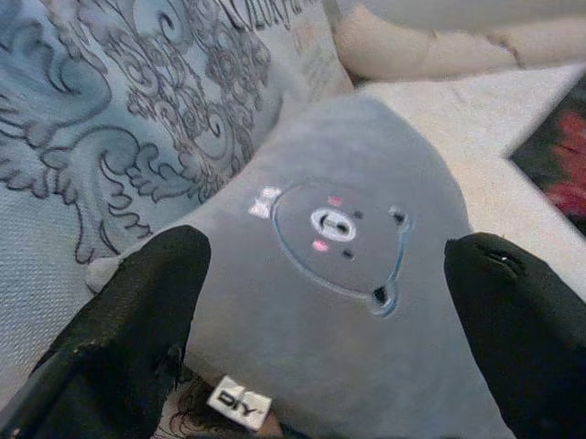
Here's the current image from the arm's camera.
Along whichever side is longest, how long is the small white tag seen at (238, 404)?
Approximately 0.029 meters.

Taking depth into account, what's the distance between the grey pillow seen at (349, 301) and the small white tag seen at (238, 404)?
Approximately 0.074 meters.

